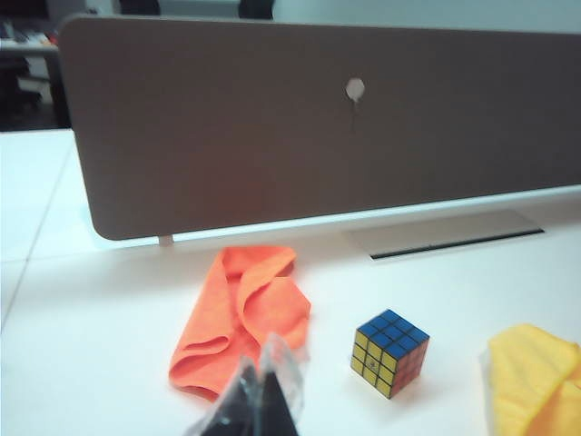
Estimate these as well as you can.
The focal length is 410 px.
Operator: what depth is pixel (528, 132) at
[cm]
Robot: ~82.9 cm
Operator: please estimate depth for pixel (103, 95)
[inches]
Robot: ~21.6 in
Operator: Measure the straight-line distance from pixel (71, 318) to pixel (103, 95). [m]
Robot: ~0.292 m
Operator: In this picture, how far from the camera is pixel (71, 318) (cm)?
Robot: ~52.9 cm
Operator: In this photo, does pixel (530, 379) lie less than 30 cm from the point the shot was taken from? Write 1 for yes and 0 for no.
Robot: 0
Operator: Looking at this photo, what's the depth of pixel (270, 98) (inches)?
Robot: ~24.6 in
